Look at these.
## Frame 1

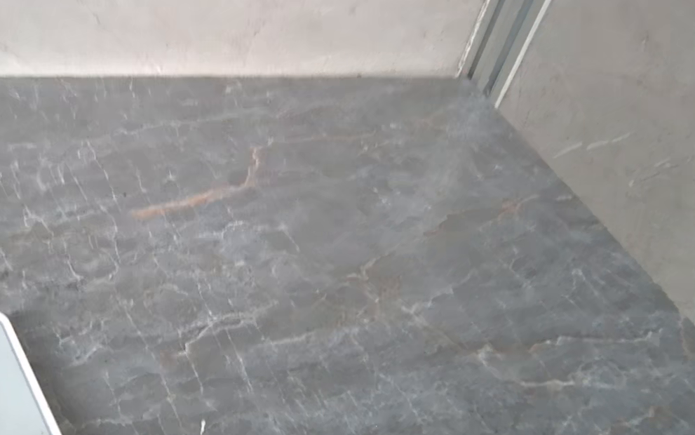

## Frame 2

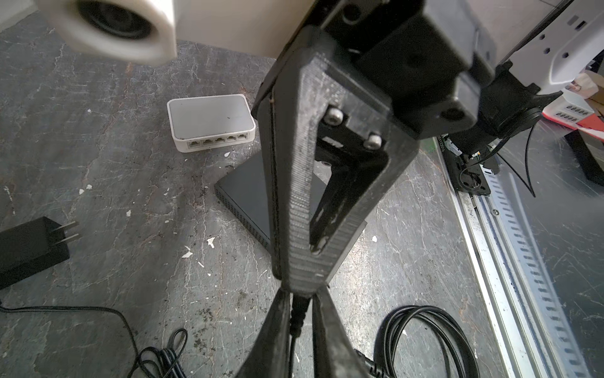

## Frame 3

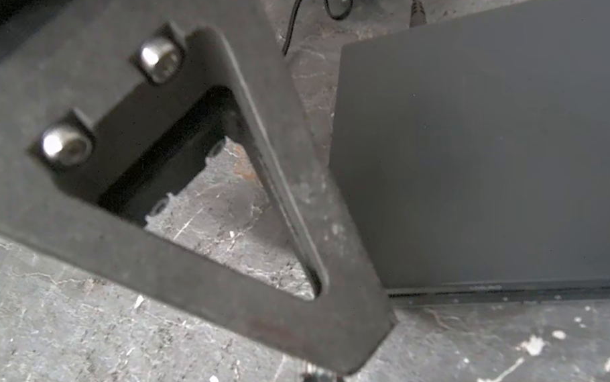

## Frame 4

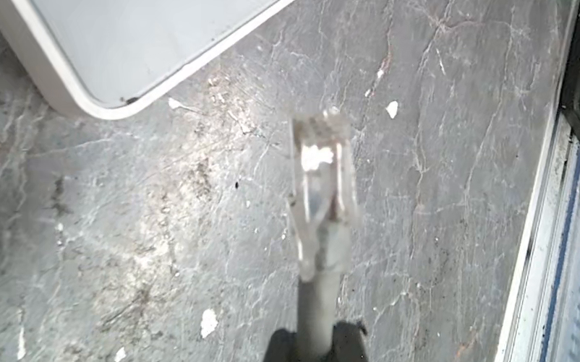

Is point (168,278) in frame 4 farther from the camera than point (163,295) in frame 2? no
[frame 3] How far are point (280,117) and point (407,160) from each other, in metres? around 0.07 m
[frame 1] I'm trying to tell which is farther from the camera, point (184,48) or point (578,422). point (184,48)
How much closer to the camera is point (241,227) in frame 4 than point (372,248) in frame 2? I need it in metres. 0.11 m
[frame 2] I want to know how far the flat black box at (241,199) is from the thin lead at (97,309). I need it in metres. around 0.15 m
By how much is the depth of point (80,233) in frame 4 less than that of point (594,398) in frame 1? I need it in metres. 0.11 m
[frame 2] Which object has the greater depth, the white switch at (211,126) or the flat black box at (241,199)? the white switch
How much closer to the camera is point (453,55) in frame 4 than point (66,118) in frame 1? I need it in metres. 0.07 m
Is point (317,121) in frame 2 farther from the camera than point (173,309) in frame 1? no
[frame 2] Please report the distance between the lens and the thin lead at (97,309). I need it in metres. around 0.18 m
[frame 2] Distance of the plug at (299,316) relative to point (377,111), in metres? around 0.08 m
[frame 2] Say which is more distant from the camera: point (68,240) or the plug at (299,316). point (68,240)
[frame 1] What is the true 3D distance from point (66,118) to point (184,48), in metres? around 0.12 m
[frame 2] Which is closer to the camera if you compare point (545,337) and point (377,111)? point (377,111)
